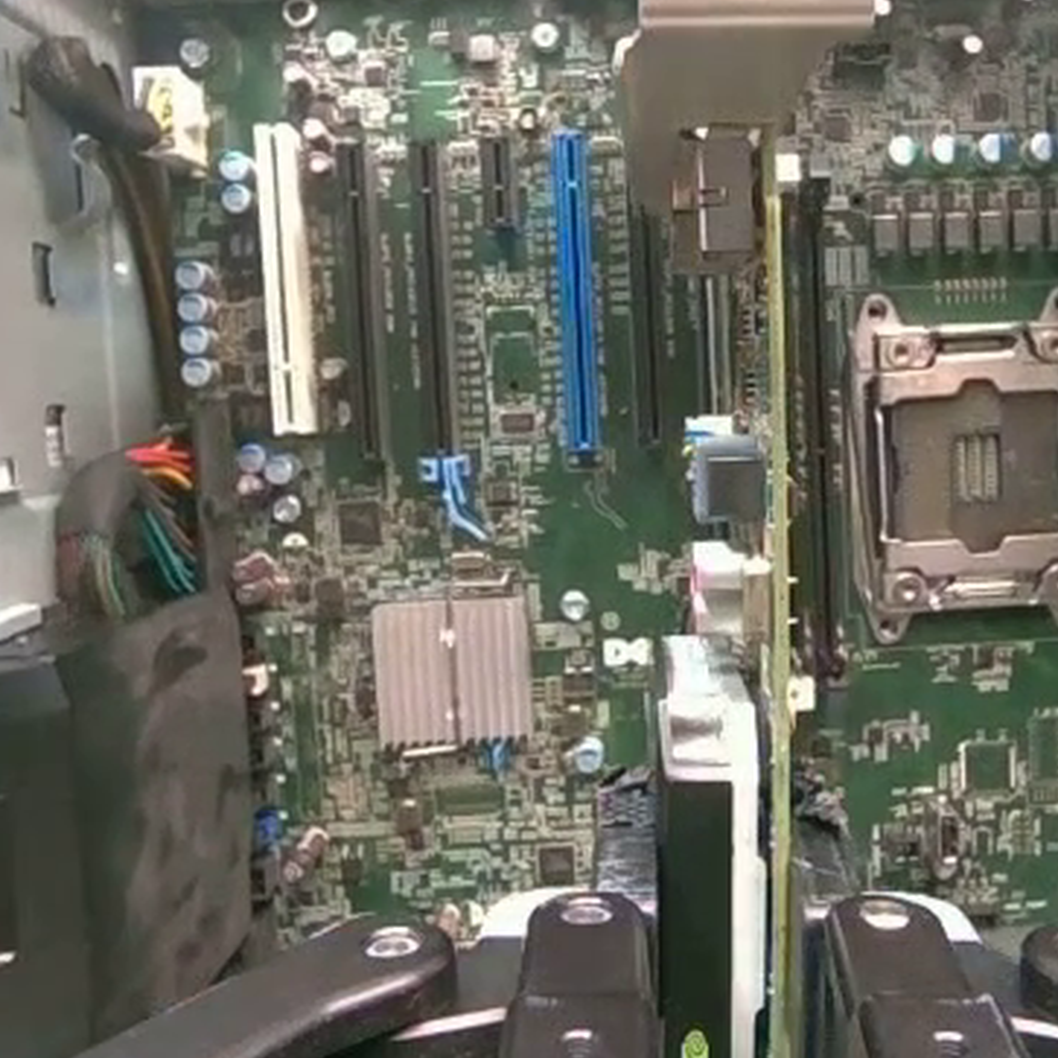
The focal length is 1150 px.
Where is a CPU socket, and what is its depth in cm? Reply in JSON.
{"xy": [974, 447], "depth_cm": 33.9}
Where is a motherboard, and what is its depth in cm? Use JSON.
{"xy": [496, 415], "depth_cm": 33.5}
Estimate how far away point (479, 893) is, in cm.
34.5
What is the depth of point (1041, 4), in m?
0.333
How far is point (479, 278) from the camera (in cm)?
33.2
